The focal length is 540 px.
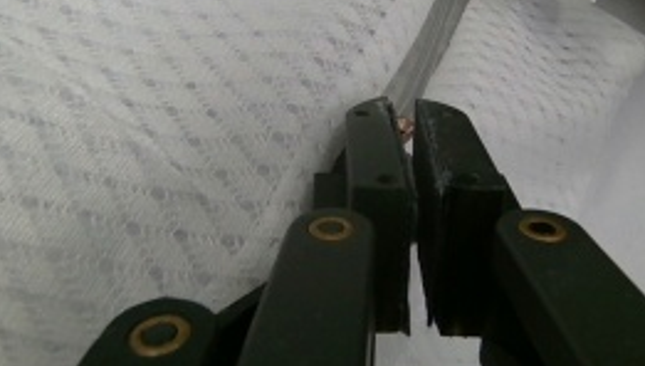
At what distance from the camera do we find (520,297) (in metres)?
0.063

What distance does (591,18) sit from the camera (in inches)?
6.98

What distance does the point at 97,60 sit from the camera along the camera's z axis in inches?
4.31

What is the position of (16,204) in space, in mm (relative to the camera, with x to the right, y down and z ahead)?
(-55, 4, 99)

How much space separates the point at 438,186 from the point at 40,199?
0.236ft

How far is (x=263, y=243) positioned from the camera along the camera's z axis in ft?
0.392

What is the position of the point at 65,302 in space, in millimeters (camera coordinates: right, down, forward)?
(-46, 21, 100)

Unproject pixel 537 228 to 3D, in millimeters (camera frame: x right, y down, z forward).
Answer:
(28, 6, 70)

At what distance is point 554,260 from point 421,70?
0.333 feet

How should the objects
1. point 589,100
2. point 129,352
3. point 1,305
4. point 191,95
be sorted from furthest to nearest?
point 589,100 → point 191,95 → point 1,305 → point 129,352

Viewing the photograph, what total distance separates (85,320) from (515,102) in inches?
5.13

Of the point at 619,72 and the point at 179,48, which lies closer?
the point at 179,48

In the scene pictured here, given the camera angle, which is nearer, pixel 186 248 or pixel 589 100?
pixel 186 248

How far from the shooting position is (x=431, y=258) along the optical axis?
8.2 cm

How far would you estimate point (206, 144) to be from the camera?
118mm

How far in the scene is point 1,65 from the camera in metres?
0.101

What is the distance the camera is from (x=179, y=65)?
0.118 metres

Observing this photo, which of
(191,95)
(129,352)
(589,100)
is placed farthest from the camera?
(589,100)

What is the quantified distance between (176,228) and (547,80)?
12.7 cm

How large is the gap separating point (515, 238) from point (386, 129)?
37 mm

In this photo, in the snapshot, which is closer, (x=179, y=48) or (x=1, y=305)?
(x=1, y=305)

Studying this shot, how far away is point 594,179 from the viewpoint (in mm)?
181

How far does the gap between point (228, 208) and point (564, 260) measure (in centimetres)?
7.4
